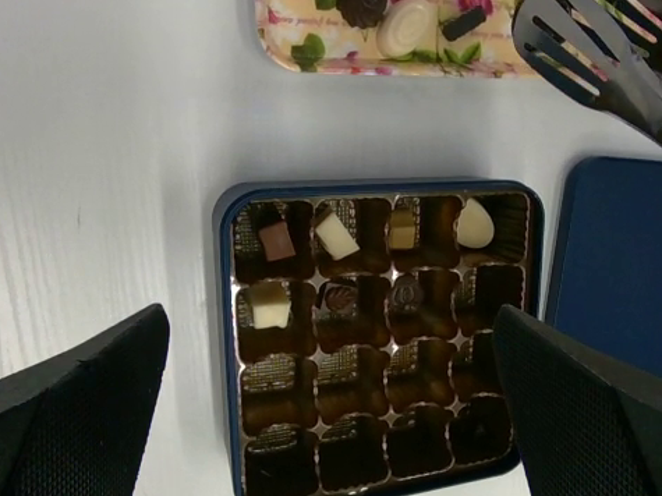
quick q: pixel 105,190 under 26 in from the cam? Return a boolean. True
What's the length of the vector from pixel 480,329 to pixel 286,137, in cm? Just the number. 16.4
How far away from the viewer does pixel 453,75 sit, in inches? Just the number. 12.7
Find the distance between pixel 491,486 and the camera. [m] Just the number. 0.408
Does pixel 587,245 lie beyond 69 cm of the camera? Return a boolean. False
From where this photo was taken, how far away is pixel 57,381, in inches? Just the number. 3.8
